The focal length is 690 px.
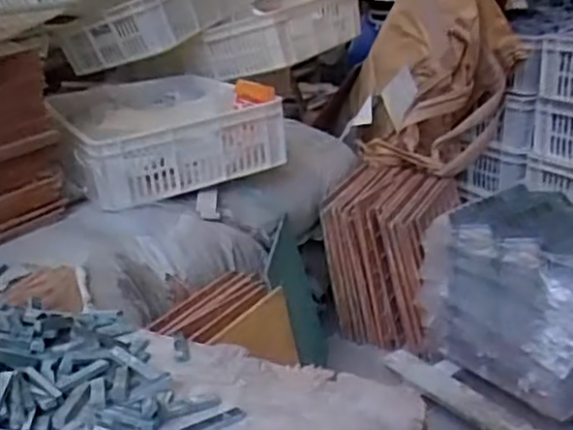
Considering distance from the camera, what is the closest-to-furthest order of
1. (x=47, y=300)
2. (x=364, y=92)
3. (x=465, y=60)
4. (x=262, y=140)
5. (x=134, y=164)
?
(x=47, y=300) < (x=134, y=164) < (x=262, y=140) < (x=465, y=60) < (x=364, y=92)

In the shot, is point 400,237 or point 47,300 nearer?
point 47,300

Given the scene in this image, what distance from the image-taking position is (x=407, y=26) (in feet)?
6.184

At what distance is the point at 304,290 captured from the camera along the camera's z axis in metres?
1.530

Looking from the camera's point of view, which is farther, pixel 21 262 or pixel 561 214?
pixel 561 214

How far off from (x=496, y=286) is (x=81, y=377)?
764 millimetres

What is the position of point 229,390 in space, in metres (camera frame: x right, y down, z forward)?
(-0.055, 0.169, 0.667)

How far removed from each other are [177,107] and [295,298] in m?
0.584

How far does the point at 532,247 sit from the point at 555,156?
564 mm

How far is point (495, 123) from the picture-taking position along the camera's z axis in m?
1.743

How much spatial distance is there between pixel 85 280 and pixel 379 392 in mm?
557

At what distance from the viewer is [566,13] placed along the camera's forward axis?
1842 millimetres

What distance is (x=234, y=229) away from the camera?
1.324 m

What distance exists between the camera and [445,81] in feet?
5.561

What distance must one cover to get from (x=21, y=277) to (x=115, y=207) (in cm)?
29.3

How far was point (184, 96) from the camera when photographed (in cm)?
176.4

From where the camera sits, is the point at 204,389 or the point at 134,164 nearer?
the point at 204,389

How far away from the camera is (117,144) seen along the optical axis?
1.214 metres

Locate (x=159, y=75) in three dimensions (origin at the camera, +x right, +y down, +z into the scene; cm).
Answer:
(-32.5, -35.6, 175.7)

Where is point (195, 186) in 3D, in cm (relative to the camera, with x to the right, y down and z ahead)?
(-17.7, -5.5, 133.4)

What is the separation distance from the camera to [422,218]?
1476 millimetres

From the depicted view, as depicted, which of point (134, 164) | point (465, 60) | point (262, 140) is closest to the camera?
point (134, 164)

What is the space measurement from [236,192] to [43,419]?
816mm
